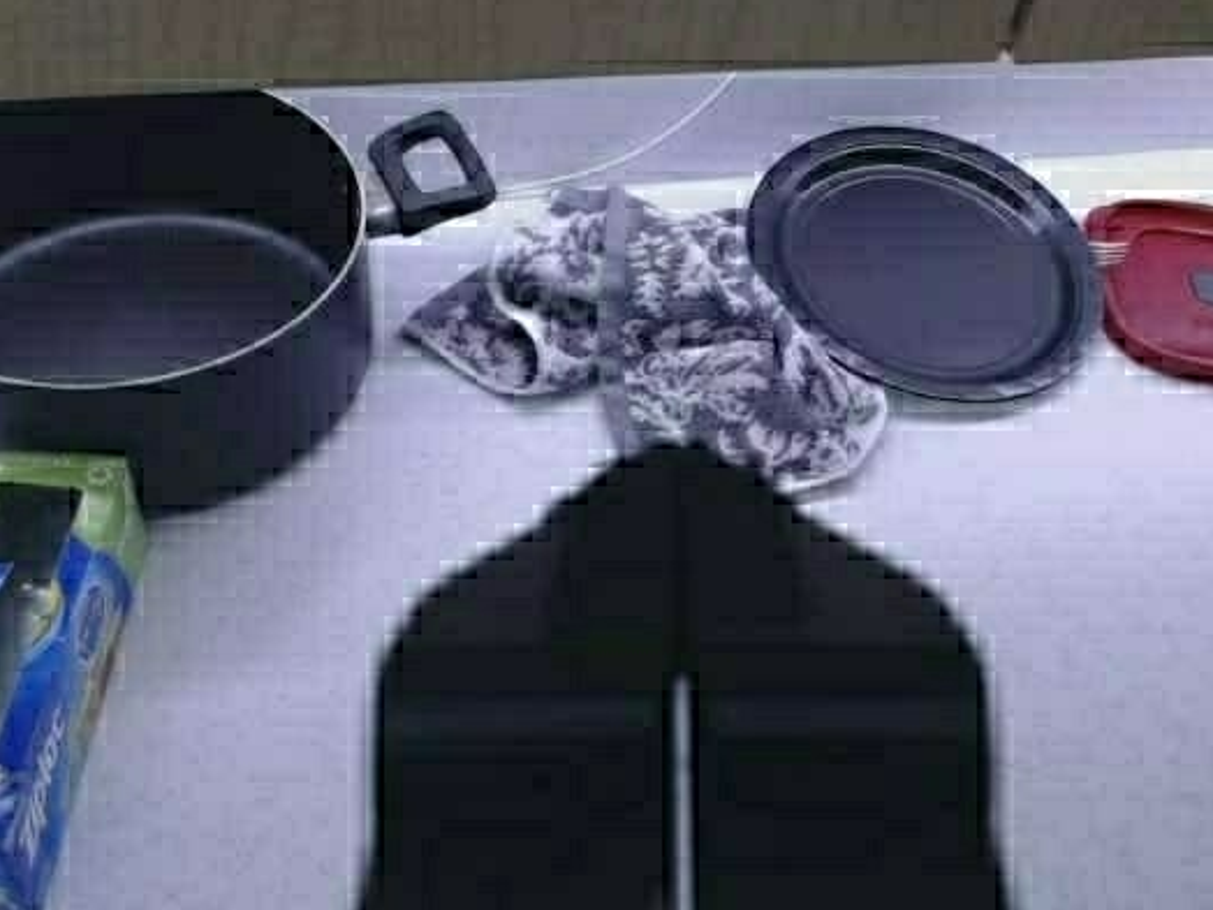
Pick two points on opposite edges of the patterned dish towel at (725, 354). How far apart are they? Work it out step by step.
True span ≈ 22.5 cm
Opposite edges: (500, 245), (881, 429)
Span in pixels = sqrt((881 - 500)^2 + (429 - 245)^2) = 423 px
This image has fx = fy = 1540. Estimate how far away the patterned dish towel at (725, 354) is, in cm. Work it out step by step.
Distance = focal length * true span / span in pixels = 1540 * 22.5 / 423 = 81.9 cm
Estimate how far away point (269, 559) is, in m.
0.726
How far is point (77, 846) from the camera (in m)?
0.622
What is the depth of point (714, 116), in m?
0.918
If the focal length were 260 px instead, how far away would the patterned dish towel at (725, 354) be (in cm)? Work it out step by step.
Distance = focal length * true span / span in pixels = 260 * 22.5 / 423 = 13.8 cm
